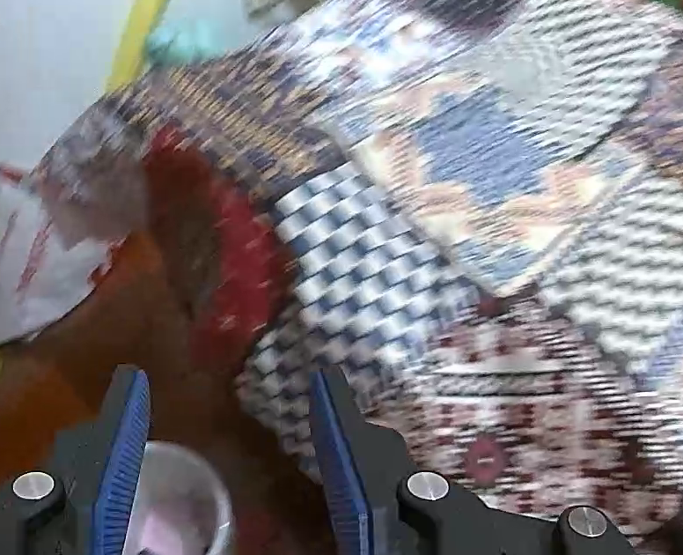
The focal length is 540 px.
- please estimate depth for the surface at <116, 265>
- ~40.1 inches
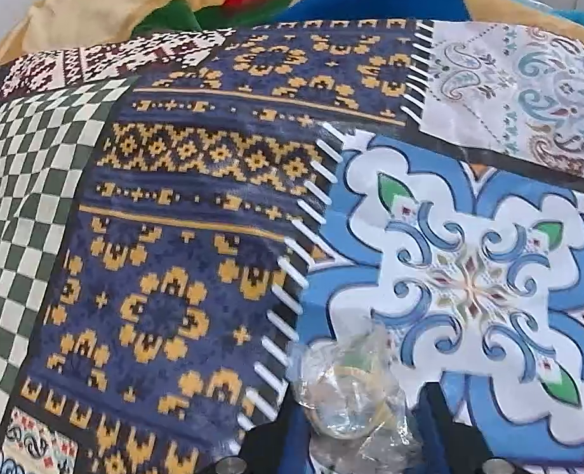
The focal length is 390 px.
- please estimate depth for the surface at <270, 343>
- ~5.3 inches
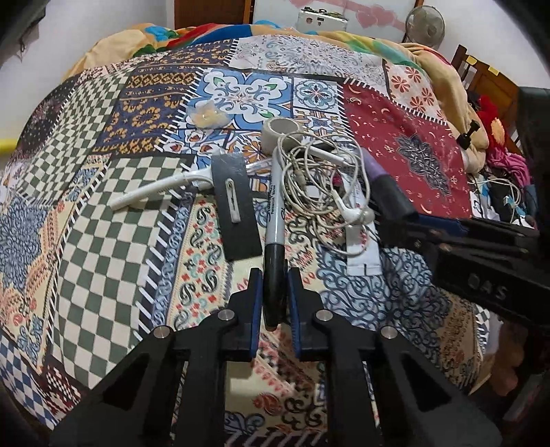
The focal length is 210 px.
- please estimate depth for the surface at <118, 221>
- ~5.3 inches
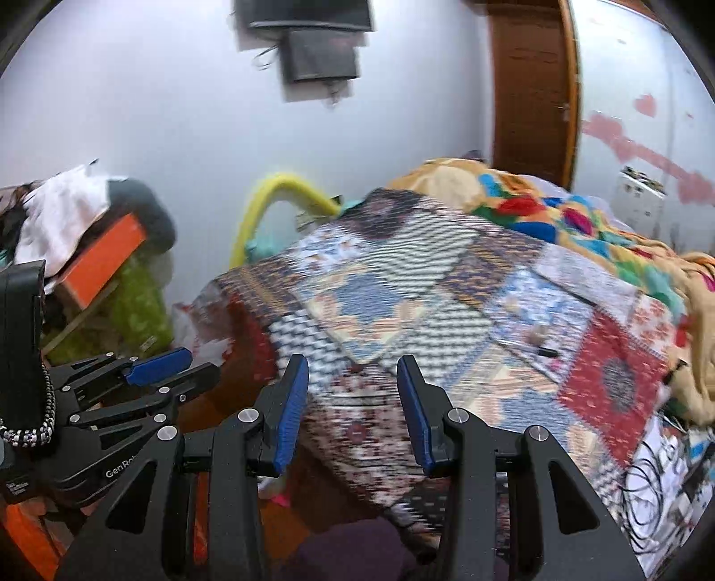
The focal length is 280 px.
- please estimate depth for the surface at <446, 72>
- ~61.3 inches
